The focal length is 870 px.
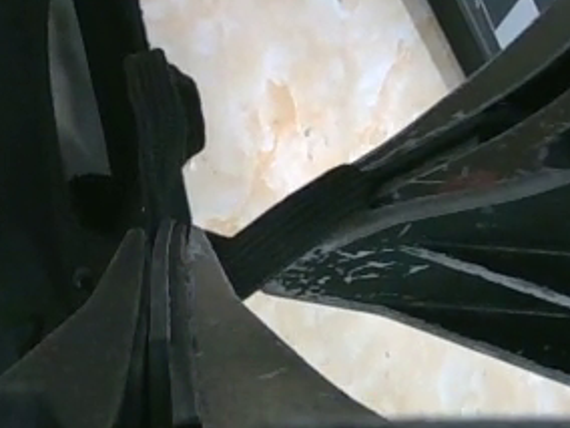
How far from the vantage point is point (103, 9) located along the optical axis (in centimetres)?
22.8

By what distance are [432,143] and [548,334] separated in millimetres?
50

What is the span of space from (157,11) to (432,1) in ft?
0.497

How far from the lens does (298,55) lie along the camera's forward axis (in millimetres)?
347

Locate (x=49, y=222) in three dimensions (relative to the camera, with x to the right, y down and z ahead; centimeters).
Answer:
(-6.2, 0.2, 22.3)

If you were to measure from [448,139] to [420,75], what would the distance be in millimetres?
226

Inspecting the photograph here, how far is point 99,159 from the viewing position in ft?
0.803

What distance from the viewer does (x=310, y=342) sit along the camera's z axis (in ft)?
1.170

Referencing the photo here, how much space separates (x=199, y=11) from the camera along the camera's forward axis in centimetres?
31.2

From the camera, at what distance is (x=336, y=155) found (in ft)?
1.195

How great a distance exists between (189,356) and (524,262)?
0.109 meters

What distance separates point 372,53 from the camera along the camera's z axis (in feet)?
1.237

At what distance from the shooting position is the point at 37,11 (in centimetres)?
20.6

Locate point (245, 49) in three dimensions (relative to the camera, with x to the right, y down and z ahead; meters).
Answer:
(-0.016, -0.063, 0.328)

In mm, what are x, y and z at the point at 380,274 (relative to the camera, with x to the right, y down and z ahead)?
(20, 13, 197)

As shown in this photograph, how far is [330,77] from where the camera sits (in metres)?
0.360

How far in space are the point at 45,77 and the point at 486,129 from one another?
107mm
